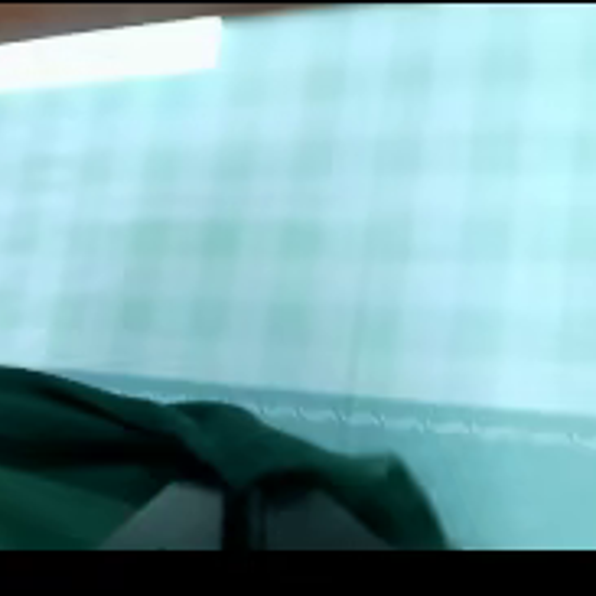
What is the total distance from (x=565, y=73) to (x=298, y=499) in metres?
0.42

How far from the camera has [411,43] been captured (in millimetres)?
521

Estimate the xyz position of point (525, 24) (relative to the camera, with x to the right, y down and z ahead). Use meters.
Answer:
(0.146, -0.176, 0.503)

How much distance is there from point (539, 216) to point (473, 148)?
62 millimetres

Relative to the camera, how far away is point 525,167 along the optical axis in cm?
48.1

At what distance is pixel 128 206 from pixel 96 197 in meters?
0.03

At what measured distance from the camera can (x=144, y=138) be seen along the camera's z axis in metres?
0.57

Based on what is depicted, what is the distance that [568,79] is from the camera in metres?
0.49

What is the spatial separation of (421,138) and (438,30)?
0.251 feet

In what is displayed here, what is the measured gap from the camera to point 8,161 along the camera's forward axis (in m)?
0.60

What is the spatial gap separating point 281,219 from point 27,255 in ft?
0.69

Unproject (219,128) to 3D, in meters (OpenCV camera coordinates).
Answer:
(-0.058, -0.125, 0.551)

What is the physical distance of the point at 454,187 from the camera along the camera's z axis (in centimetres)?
49.1

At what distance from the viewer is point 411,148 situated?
50.5 cm

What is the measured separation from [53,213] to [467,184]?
1.028 ft

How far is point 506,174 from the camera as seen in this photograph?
0.48m

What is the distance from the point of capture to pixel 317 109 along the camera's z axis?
531mm

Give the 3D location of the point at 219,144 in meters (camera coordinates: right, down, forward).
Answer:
(-0.057, -0.112, 0.548)
